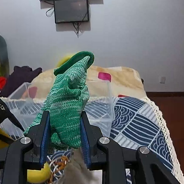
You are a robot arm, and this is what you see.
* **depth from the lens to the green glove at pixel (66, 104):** 0.11 m
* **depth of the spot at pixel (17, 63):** 1.61 m
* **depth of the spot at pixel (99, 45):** 1.52 m
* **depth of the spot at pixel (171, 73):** 1.65 m
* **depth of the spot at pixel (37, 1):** 1.26 m
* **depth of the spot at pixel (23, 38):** 1.46 m
